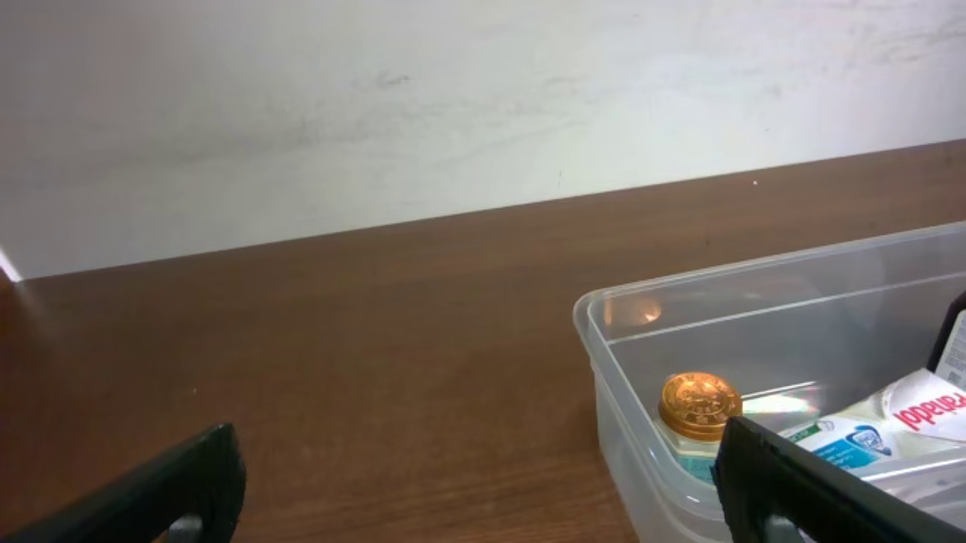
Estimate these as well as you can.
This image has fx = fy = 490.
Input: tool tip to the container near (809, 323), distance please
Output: 27.1 centimeters
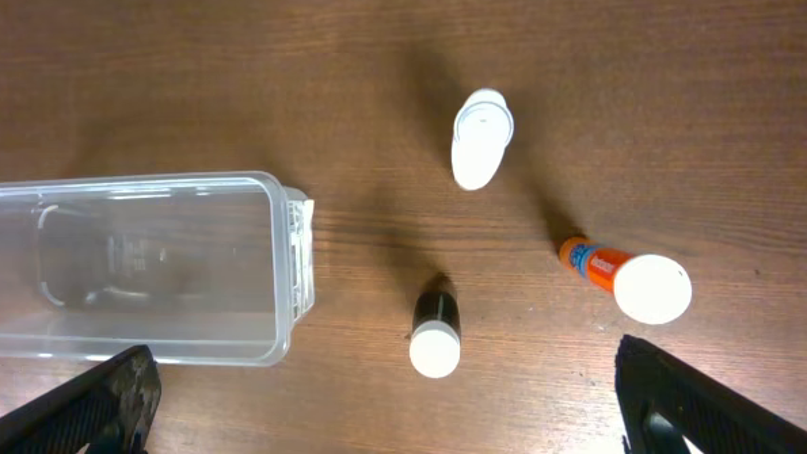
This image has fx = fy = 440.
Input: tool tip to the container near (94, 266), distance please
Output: 43.5 centimeters
